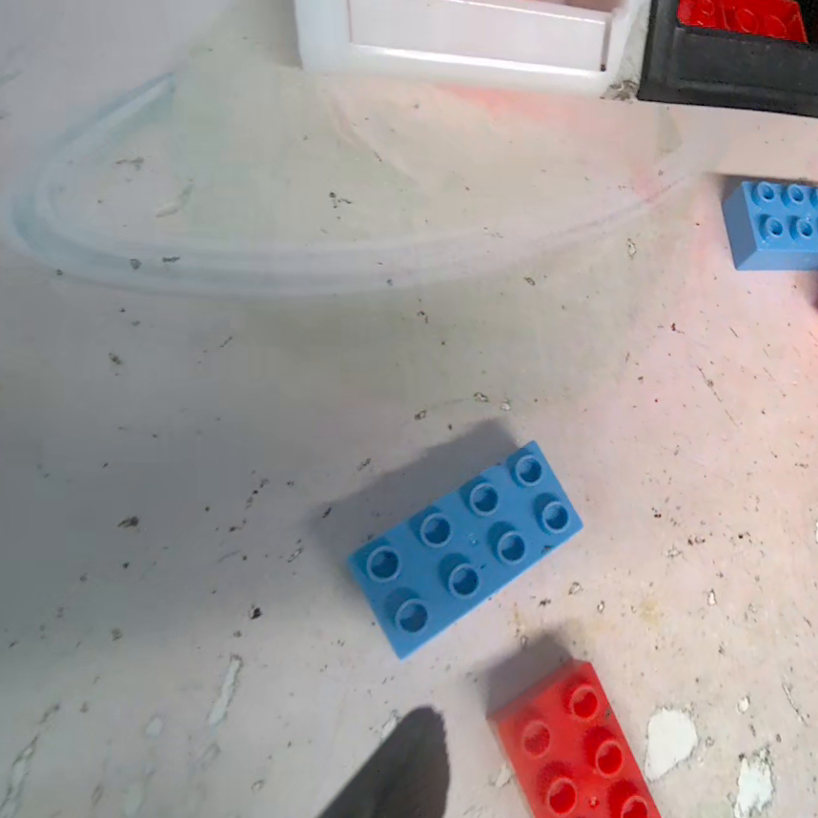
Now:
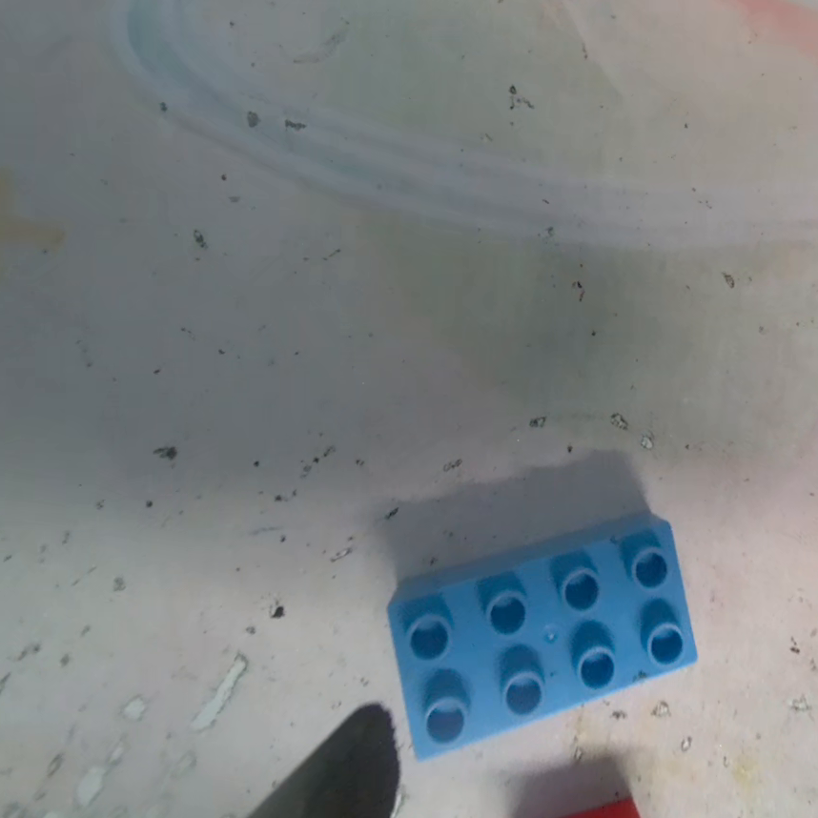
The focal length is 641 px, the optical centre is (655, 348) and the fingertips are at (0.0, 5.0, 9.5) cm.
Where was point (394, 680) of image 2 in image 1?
[363, 632]
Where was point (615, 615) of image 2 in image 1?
[515, 510]
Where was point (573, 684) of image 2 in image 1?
[499, 566]
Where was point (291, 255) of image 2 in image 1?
[192, 351]
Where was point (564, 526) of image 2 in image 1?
[462, 477]
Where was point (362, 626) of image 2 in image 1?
[327, 603]
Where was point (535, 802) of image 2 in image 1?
[501, 685]
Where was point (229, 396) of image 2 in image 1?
[170, 466]
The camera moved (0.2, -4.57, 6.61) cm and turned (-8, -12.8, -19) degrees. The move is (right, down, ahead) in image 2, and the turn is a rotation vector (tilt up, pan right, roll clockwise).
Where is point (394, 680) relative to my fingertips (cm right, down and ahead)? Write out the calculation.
In image 1: (363, 632)
Lens distortion: small
Corrected for the turn = (363, 632) rotated by (8, 12.8, 19) degrees = (476, 440)
Shift in y = 440 - 680 = -240 px
Pixels from centre = 440 - 348 = 92 px
Depth = (focal length · move down - pixels from centre · move ahead) / shift = (641 · (-4.57) - 92 · 6.61) / (-240) = (-2929.37 - 608.12) / (-240) = -3537.49 / (-240) = 14.7 cm
Right of the camera ≈ -6.0 cm
Down from the camera ≈ 7.1 cm
From the fingertips = (right, down, depth) - fingertips = (-6.0, 7.1, 14.7) - (0.0, 5.0, 9.5) = (-6.0, 2.1, 5.2) cm
Would the fingertips close on that exact spot? no
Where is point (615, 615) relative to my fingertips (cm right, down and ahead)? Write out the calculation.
In image 1: (515, 510)
Lens distortion: small
Corrected for the turn = (515, 510) rotated by (8, 12.8, 19) degrees = (631, 387)
Shift in y = 387 - 615 = -228 px
Pixels from centre = 387 - 348 = 39 px
Depth = (focal length · move down - pixels from centre · move ahead) / shift = (641 · (-4.57) - 39 · 6.61) / (-228) = (-2929.37 - 257.79) / (-228) = -3187.16 / (-228) = 14.0 cm
Right of the camera ≈ -0.9 cm
Down from the camera ≈ 5.4 cm
From the fingertips = (right, down, depth) - fingertips = (-0.9, 5.4, 14.0) - (0.0, 5.0, 9.5) = (-0.9, 0.4, 4.5) cm
Would the fingertips close on that exact spot? no
